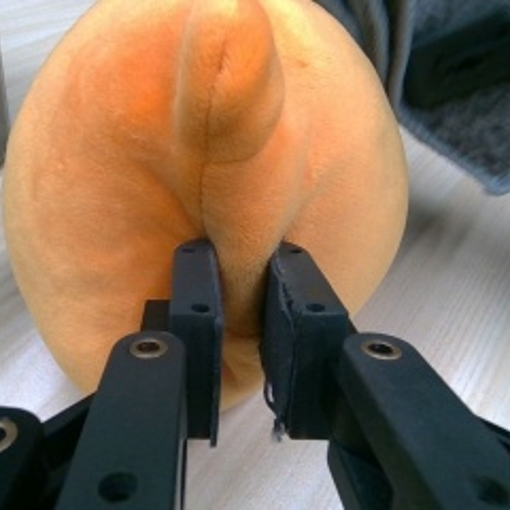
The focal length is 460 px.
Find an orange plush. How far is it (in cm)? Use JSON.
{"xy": [205, 128], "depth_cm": 8.5}
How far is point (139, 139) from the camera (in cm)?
9.2
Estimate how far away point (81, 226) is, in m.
0.100
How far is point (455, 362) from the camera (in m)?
0.189
